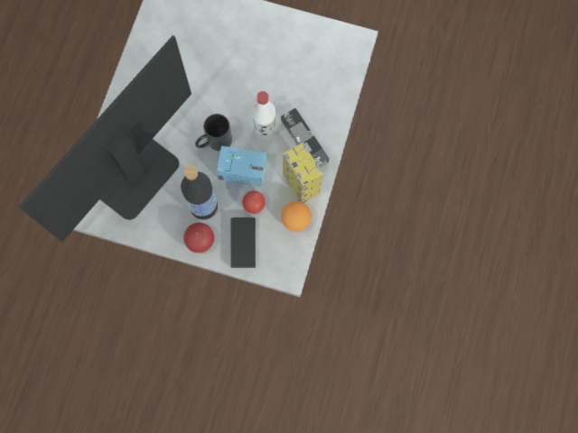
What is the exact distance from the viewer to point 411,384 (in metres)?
2.849

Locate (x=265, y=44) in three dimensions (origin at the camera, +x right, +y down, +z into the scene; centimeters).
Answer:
(-6.6, -49.3, 218.7)

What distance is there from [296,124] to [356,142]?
1037 millimetres

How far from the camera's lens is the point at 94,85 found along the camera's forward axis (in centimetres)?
315.0

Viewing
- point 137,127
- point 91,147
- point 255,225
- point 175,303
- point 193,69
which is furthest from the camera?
point 175,303

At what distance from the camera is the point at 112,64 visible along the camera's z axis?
3175mm

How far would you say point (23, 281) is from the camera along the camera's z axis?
2.939 m

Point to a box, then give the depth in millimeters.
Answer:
(304, 135), 2080 millimeters

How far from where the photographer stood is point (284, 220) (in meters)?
1.994

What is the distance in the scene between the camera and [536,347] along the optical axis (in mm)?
2886

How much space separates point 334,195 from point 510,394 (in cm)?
100.6

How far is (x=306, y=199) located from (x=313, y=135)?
17.8cm

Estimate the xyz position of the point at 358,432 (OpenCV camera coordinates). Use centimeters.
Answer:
(25.7, 79.5, 280.4)

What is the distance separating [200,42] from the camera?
2187 millimetres

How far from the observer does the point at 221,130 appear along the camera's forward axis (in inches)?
83.28

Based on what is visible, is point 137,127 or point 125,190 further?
point 125,190

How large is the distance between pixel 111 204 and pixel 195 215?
23.3 cm

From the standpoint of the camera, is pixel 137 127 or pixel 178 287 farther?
pixel 178 287
